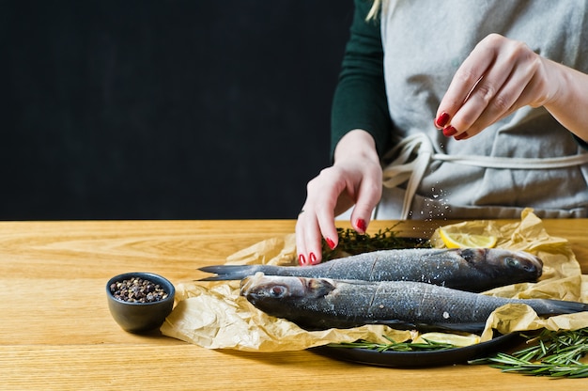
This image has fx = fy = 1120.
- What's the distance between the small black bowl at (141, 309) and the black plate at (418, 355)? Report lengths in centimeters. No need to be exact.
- Around 26 cm.
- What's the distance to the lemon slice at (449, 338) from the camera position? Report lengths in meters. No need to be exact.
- Around 1.02 m.
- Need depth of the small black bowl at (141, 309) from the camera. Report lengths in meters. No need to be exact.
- Around 1.03 m.
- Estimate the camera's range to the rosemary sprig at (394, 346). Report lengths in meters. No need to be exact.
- Around 1.00 m.
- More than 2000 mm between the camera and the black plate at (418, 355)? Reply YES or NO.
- NO.
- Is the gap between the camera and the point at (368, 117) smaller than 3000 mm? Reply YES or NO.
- YES.
